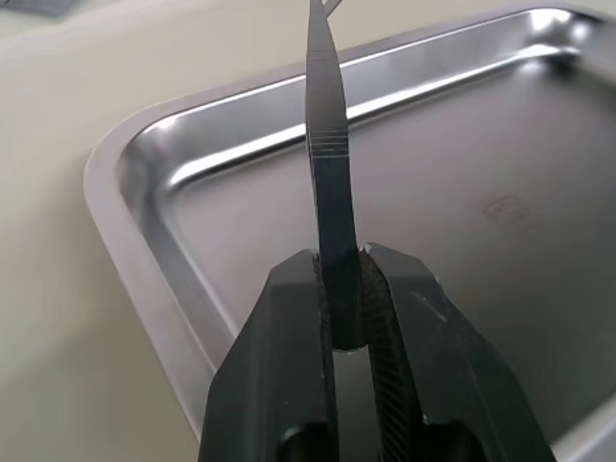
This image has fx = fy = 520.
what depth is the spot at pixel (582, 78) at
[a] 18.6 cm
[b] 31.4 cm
[b]
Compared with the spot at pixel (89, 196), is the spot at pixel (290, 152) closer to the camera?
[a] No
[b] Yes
[a]
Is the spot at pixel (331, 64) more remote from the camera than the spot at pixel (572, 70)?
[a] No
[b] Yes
[a]
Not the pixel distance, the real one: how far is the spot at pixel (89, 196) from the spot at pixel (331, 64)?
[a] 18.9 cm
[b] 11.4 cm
[b]
